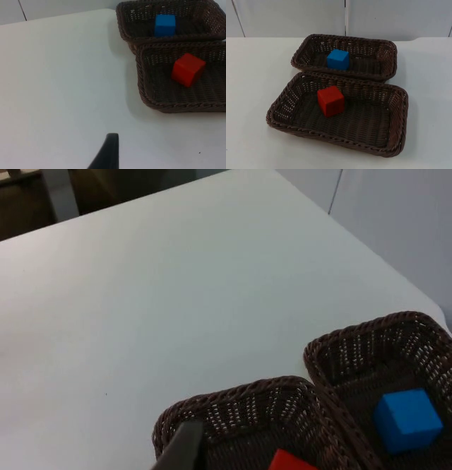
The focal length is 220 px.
What distance is there between the red cube at column 188, row 69 and the blue cube at column 165, row 24, in m? Number only. -> 0.160
What distance is there between point column 107, row 158 and point column 48, row 149, in m? Number only. -> 0.367
What distance is there between point column 154, row 58 and point column 105, row 42, in m? Number only. -> 0.169
What distance is there between point column 95, row 113 and point column 114, row 12, in m? Number only. -> 0.409
what depth is point column 7, row 74 at
I need it in m. Number only. -> 0.551
How much distance separates the camera from the red cube at column 188, row 69, in m? Number only. -> 0.461
Find the depth of the blue cube at column 165, row 24. I need it in m. Number only. -> 0.560
Depth reading at point column 48, row 149, in m? Number only. -> 0.419
